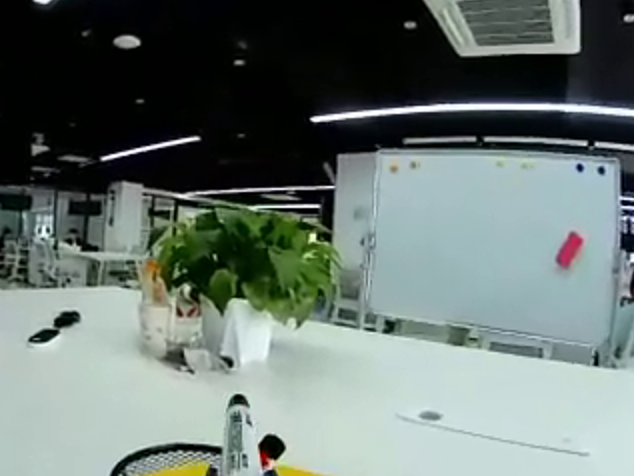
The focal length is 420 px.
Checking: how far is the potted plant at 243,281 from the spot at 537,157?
approx. 1.08 m
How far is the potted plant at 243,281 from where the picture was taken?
approx. 0.72 m
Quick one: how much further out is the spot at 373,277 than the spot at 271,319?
approx. 0.71 m
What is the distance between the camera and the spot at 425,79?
approx. 3.68 m
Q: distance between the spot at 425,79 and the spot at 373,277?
approx. 2.82 m
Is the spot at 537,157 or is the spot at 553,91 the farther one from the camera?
the spot at 553,91
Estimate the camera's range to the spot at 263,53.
approx. 3.42 m
